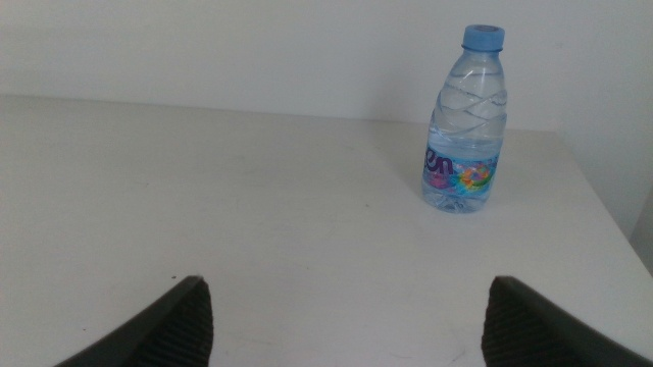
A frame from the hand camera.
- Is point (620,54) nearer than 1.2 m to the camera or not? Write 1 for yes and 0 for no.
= 1
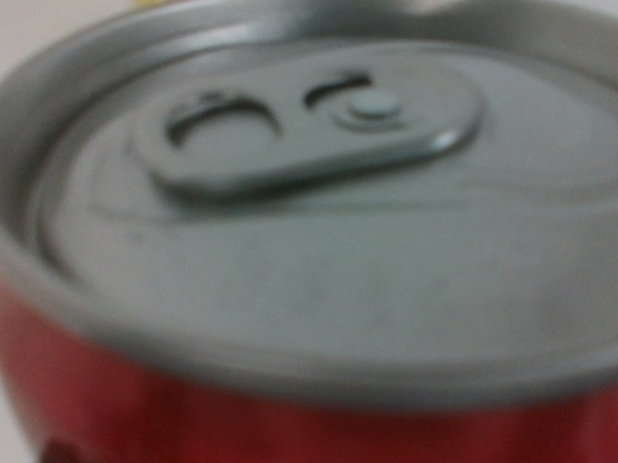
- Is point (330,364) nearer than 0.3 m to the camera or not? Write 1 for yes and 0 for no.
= 1
